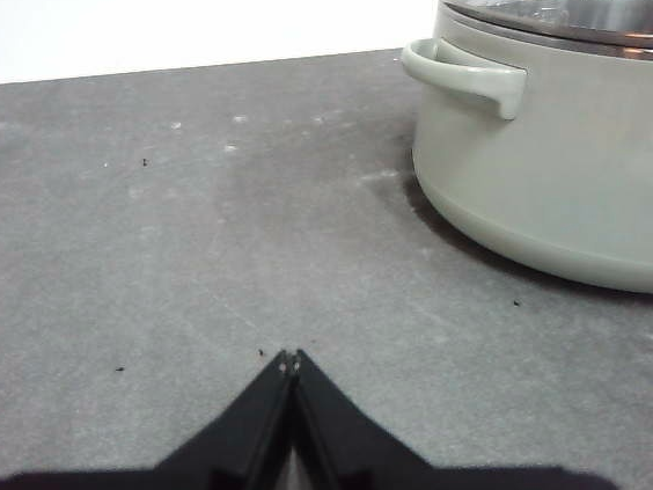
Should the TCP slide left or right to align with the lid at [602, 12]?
right

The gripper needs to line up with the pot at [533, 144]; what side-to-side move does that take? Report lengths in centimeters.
12.1 cm right

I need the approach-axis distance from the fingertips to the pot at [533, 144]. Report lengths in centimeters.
15.2 cm

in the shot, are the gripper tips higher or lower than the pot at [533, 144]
lower

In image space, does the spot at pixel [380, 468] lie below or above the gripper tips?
below

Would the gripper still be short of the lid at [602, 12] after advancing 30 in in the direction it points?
no

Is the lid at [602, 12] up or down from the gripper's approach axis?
up

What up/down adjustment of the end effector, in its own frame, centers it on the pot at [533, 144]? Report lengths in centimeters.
3.4 cm up

